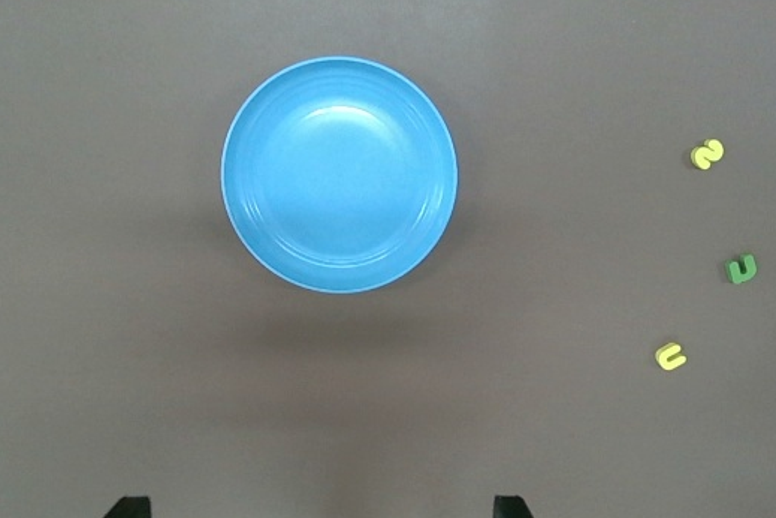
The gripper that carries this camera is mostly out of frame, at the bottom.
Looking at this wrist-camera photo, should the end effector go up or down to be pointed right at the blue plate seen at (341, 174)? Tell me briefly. Head up to aim at the blue plate.
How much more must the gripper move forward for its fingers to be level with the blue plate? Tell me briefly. 35.0 cm forward.
